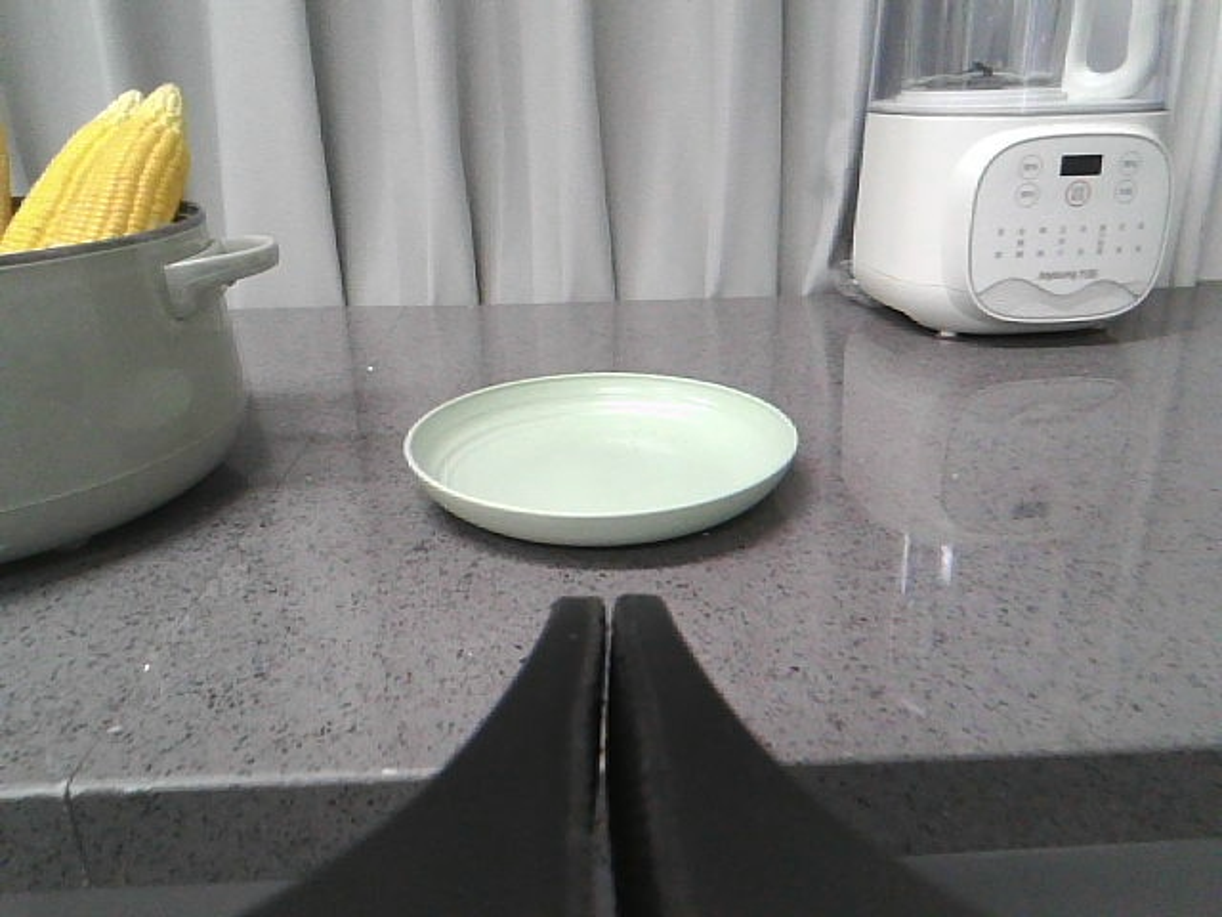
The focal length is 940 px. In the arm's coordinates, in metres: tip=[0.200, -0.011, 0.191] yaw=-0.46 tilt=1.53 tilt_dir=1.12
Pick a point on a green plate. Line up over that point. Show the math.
Green plate: at (602, 457)
Going straight down, the gripper lands: below the picture
Offset right in the picture ~ -0.009 m
Offset up in the picture ~ 0.357 m
Picture right, in the arm's axes = (cos(yaw), sin(yaw)) = (cos(-0.46), sin(-0.46)) = (0.896, -0.444)
Picture up, in the arm's axes = (-sin(yaw), cos(yaw)) = (0.444, 0.896)
Move = offset right * picture right + offset up * picture up = -0.009 * (0.896, -0.444) + 0.357 * (0.444, 0.896) = (0.150, 0.324) m
New position = tip + move = (0.200, -0.011) + (0.150, 0.324) = (0.350, 0.313) m
Length of the move = sqrt(0.150**2 + 0.324**2) = 0.357 m
Lined up to begin with (within 0.02 m)? 0.357 >= 0.02, so no
